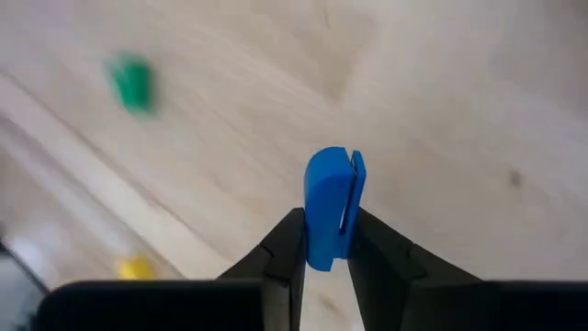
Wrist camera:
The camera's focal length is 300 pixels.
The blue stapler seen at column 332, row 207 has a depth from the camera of 9.1 cm.
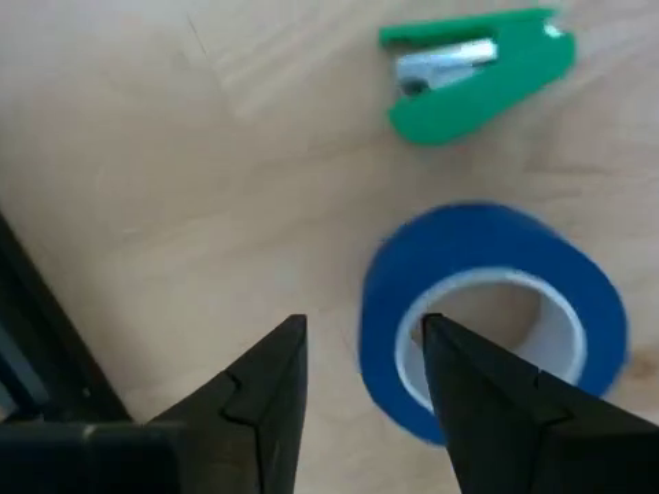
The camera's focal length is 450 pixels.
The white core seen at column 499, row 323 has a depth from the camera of 13.1 cm.
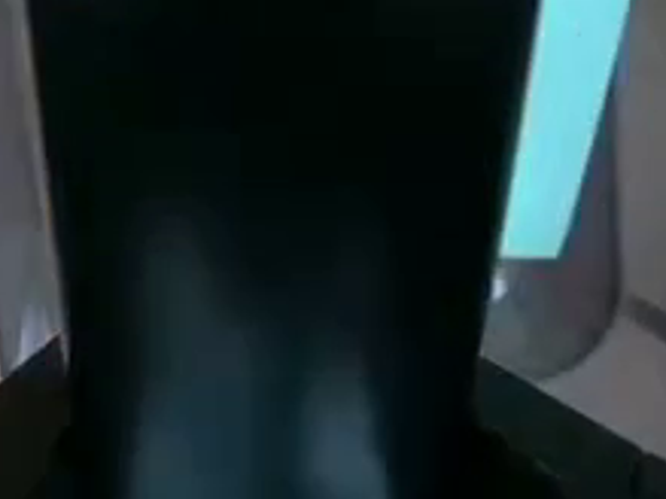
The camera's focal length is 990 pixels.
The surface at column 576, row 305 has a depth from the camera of 23.1 cm.
